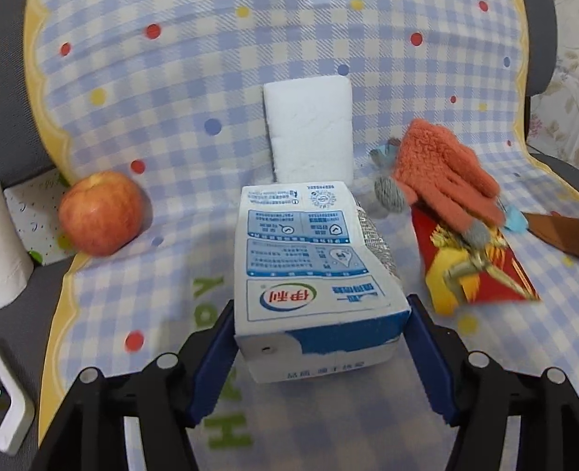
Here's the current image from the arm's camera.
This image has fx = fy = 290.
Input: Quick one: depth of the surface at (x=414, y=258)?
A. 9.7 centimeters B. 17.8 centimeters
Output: B. 17.8 centimeters
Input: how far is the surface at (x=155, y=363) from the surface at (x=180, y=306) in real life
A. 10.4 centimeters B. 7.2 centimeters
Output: A. 10.4 centimeters
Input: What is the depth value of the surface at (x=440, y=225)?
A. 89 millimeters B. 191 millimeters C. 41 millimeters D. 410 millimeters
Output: B. 191 millimeters
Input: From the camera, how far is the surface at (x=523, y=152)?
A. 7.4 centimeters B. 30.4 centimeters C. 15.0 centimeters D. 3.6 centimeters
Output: B. 30.4 centimeters
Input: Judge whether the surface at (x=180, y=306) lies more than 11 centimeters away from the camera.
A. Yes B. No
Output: A. Yes
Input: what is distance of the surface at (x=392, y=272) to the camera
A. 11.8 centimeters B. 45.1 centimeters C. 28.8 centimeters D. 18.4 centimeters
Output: A. 11.8 centimeters
